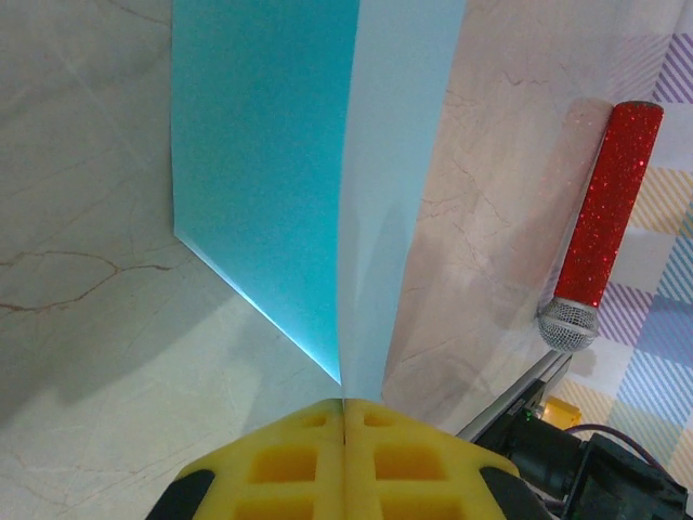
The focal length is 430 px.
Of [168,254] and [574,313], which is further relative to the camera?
[574,313]

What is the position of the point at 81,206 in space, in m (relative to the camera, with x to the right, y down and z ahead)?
(-0.049, -0.011, 0.080)

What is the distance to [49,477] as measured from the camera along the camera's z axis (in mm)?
91

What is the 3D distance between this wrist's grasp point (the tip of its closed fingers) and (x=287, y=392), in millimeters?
58

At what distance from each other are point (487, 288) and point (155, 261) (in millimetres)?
225

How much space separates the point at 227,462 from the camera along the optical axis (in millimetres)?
65

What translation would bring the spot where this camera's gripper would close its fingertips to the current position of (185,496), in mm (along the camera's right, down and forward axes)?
(-22, -3, -36)

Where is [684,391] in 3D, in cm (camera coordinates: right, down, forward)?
(49.0, 18.5, 59.9)

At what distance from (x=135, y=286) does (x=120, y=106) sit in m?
0.04

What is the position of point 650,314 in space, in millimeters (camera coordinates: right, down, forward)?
(454, 78, 616)

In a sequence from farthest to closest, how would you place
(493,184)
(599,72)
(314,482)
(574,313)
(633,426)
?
1. (633,426)
2. (574,313)
3. (599,72)
4. (493,184)
5. (314,482)

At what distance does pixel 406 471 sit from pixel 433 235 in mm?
135

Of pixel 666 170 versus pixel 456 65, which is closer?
pixel 456 65

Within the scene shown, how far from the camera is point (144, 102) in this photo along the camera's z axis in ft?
0.27

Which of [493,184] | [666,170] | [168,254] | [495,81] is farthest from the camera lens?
[666,170]

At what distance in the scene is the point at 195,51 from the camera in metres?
0.08

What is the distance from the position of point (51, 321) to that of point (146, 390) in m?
0.03

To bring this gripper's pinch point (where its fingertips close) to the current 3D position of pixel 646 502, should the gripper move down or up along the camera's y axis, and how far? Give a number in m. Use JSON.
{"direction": "down", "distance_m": 0.158}

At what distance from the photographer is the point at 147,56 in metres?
0.08

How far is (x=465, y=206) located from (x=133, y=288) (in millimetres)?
162

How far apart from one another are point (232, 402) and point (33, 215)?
76mm

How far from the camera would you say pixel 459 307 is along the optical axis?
244 mm

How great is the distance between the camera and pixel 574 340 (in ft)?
1.22

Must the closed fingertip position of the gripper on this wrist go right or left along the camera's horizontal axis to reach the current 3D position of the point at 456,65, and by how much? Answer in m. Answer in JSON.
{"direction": "right", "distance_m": 0.044}

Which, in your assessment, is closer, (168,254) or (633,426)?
(168,254)

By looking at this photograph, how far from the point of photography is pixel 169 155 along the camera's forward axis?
0.09 m

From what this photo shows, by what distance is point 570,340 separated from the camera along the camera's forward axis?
37.3cm
